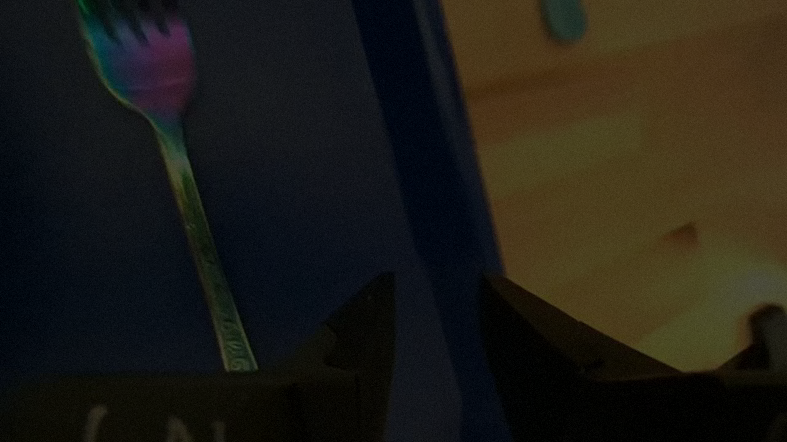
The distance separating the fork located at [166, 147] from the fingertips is 9.3 cm.
